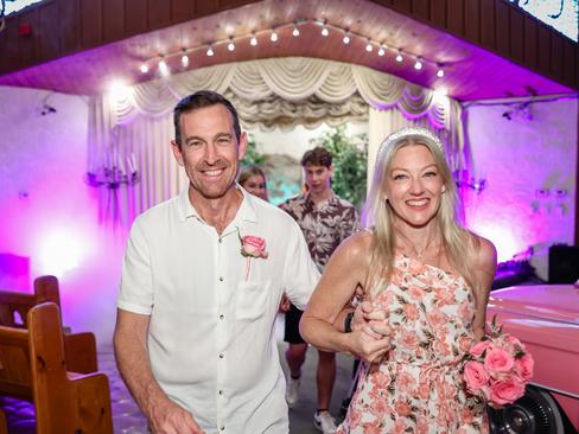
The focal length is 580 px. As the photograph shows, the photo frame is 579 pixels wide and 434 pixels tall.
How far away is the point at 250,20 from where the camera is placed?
7.59m

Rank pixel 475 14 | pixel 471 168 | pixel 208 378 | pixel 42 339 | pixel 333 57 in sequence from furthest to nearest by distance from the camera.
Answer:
1. pixel 471 168
2. pixel 333 57
3. pixel 475 14
4. pixel 42 339
5. pixel 208 378

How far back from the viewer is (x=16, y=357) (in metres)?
2.71

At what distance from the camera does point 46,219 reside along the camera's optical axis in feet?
30.8

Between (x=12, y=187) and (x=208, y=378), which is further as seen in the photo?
(x=12, y=187)

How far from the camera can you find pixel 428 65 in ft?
30.5

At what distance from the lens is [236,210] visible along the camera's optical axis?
210 cm

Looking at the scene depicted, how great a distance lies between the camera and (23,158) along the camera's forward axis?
29.8ft

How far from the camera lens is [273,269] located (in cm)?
208

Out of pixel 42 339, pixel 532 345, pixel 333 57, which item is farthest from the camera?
pixel 333 57

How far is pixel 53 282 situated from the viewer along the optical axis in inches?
138

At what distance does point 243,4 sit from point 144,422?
15.5 ft

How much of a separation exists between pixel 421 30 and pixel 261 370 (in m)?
6.67

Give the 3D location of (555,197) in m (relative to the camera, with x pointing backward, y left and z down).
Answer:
(-11.12, -4.96, -0.37)

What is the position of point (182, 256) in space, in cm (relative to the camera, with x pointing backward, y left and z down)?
(-199, 37, 14)

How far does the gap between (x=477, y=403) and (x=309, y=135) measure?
34.9 feet

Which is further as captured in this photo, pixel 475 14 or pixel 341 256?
pixel 475 14

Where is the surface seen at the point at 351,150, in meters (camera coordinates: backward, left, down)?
(-11.10, -1.18, -1.27)

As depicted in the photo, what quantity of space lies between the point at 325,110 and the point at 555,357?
7736 mm

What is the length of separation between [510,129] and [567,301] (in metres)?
8.43

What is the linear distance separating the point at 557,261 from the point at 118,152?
7.66m

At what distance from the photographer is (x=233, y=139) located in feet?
6.48
